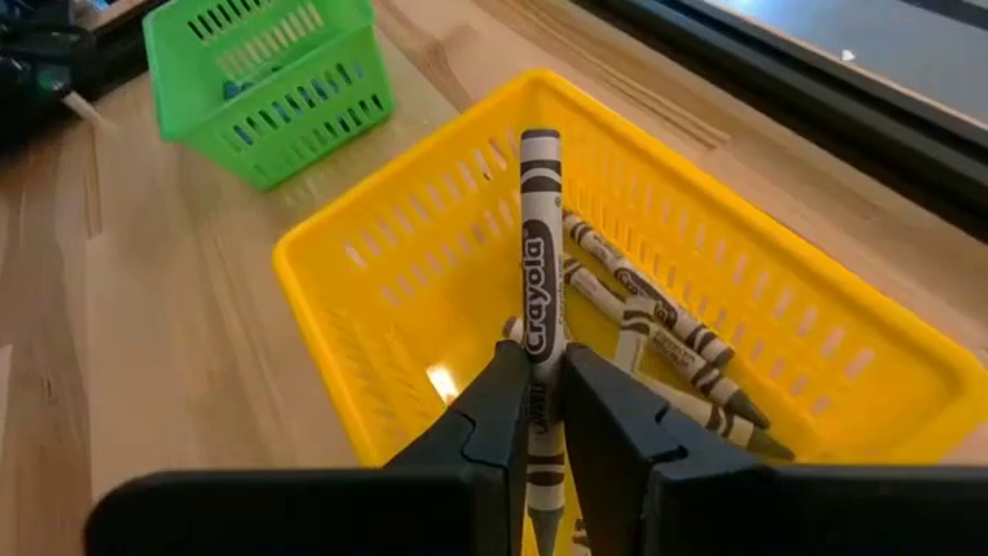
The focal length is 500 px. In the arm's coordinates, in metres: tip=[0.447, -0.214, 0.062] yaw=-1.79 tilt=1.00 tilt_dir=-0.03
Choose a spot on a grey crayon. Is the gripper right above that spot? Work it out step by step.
Grey crayon: pixel (539, 232)
Going straight down, the gripper lands at: (552, 364)
Offset right in the picture ≈ 0.003 m
Offset up in the picture ≈ 0.017 m
Picture right, in the arm's axes = (cos(yaw), sin(yaw)) = (cos(-1.79), sin(-1.79)) = (-0.217, -0.976)
Picture up, in the arm's axes = (-sin(yaw), cos(yaw)) = (0.976, -0.217)
Move = offset right × picture right + offset up × picture up = 0.003 × (-0.217, -0.976) + 0.017 × (0.976, -0.217) = (0.016, -0.007) m
Goal = tip + move = (0.447, -0.214) + (0.016, -0.007) = (0.463, -0.221) m
Length of the move = √(0.016² + (-0.007)²) = 0.017 m
Lined up (within 0.02 m)? 0.017 < 0.02, so yes
